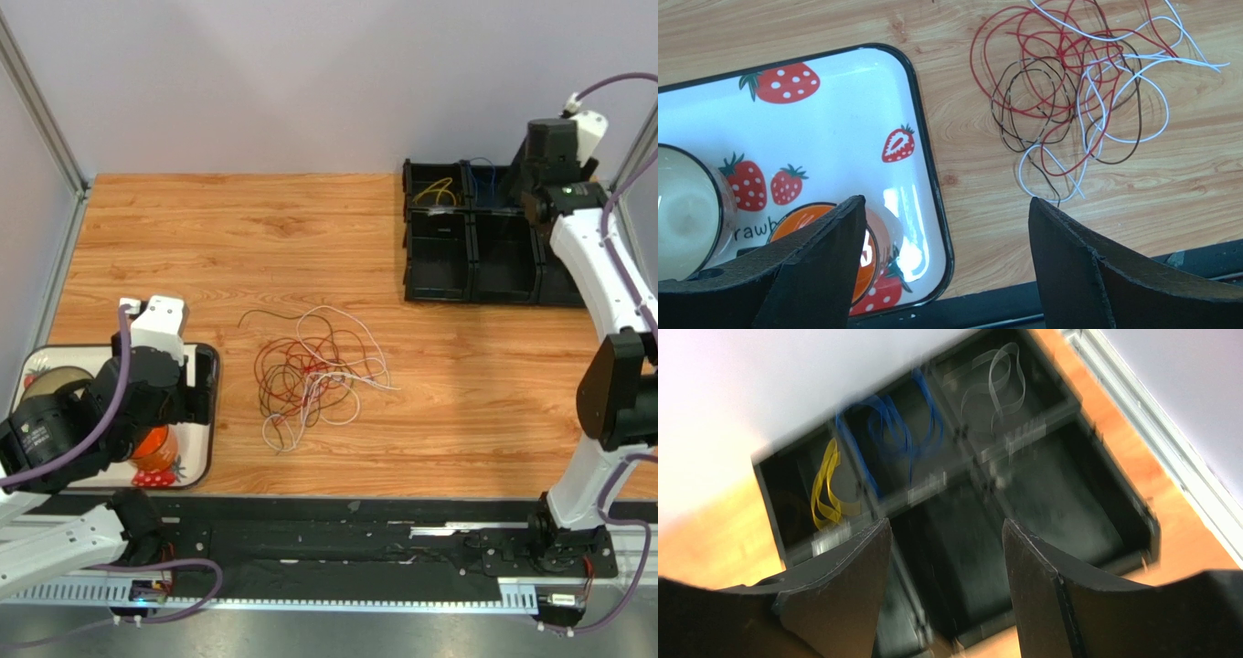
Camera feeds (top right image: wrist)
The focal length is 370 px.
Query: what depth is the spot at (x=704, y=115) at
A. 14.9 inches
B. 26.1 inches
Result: A
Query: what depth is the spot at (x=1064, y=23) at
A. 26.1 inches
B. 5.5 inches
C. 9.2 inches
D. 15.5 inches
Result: D
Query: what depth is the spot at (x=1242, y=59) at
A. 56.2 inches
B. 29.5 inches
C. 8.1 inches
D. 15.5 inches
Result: D
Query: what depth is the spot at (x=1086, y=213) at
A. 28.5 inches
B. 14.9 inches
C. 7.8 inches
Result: B
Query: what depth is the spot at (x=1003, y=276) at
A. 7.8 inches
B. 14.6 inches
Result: B
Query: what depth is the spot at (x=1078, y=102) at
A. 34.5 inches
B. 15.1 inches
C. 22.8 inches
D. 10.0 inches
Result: B
